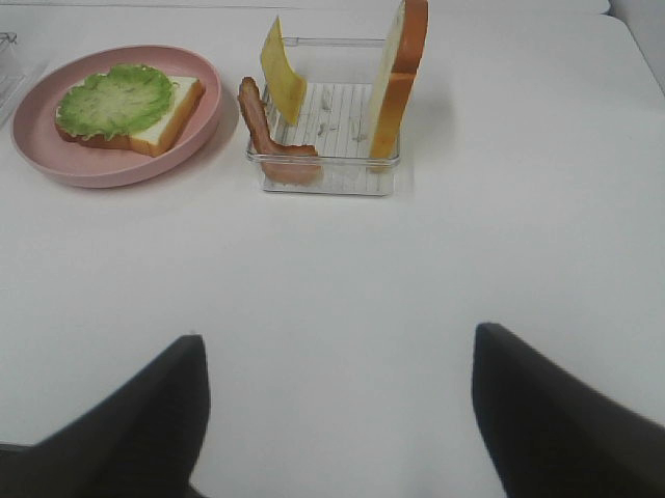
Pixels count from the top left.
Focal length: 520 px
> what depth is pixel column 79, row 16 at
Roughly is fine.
Estimated at 68 centimetres.
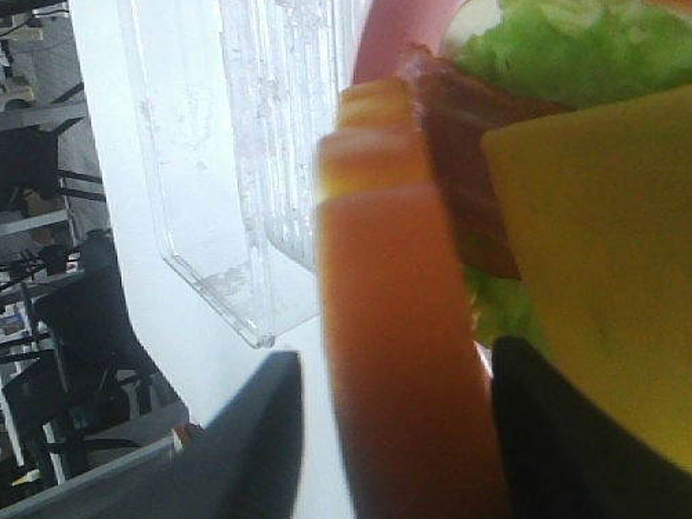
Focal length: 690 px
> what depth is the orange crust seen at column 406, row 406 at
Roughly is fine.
Estimated at 10 centimetres.
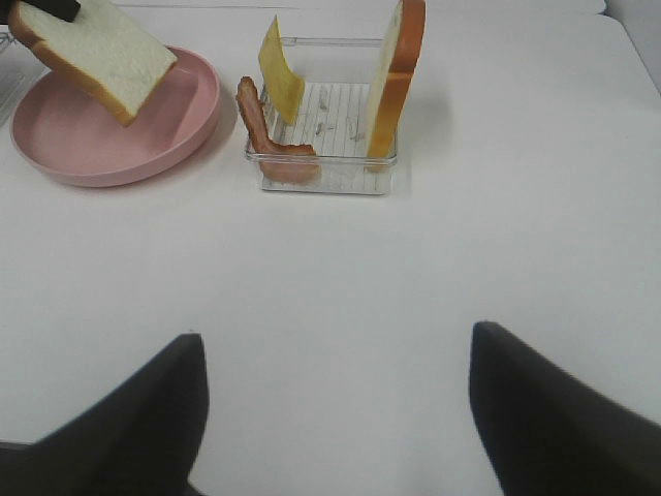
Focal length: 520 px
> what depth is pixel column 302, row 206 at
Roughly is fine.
Estimated at 47 centimetres.
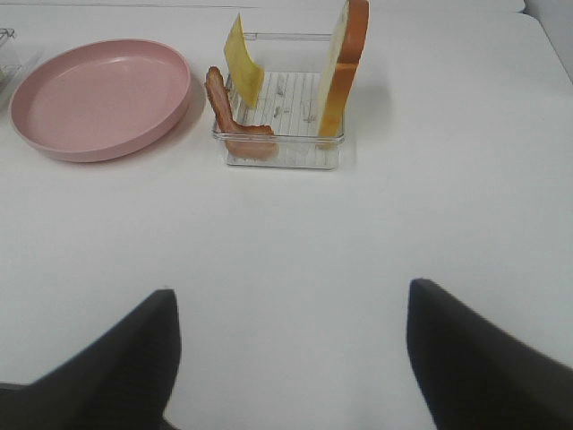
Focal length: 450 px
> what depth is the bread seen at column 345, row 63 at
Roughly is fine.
Estimated at 41 centimetres.
